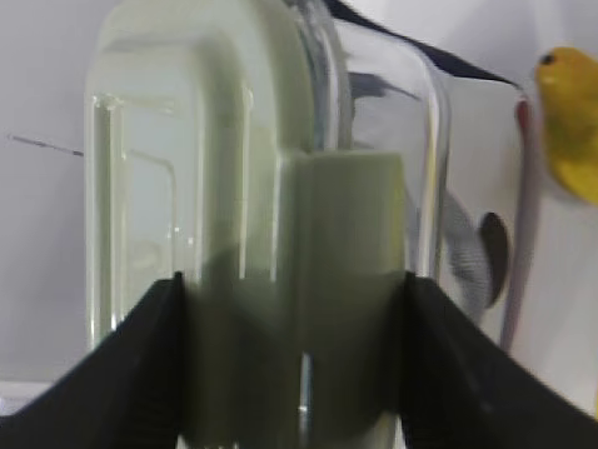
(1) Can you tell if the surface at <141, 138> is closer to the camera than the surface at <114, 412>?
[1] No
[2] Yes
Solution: [1] No
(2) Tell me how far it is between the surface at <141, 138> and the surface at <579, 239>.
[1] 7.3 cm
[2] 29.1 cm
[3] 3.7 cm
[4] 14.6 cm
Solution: [2] 29.1 cm
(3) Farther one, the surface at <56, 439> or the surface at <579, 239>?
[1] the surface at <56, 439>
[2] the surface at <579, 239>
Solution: [2] the surface at <579, 239>
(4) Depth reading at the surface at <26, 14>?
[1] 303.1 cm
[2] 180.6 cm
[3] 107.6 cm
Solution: [3] 107.6 cm
